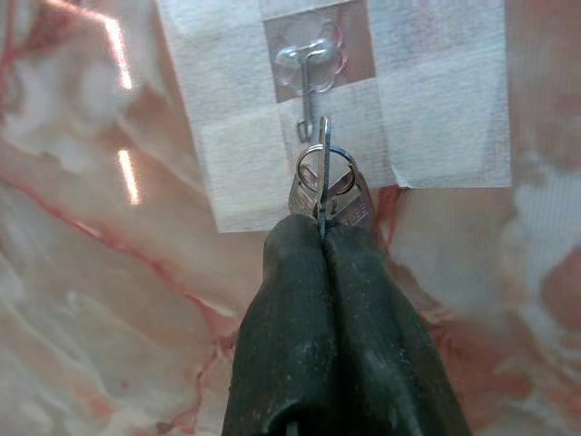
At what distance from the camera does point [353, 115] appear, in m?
Maybe 0.112 meters.
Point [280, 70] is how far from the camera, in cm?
About 11.2 centimeters.
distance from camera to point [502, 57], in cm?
9.6 centimeters from the camera.
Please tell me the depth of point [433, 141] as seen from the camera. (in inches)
Somewhere near 4.3 inches.
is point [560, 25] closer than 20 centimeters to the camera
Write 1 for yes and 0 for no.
1
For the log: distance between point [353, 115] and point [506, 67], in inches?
Best guess: 1.7 inches.
